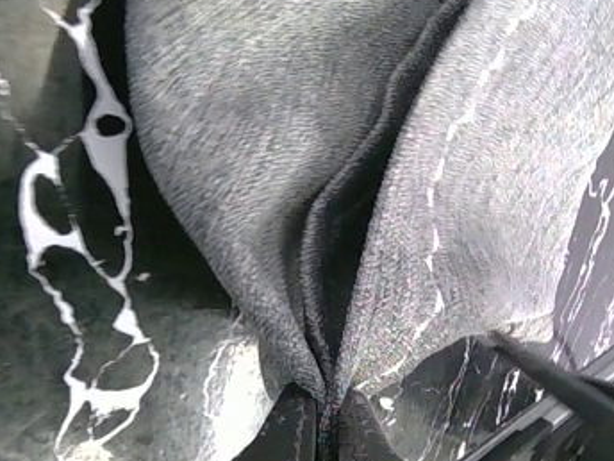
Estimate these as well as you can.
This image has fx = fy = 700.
point (131, 393)–the cloth at (304, 88) distance: 8.7cm
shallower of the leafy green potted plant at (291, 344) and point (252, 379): no leafy green potted plant in this image
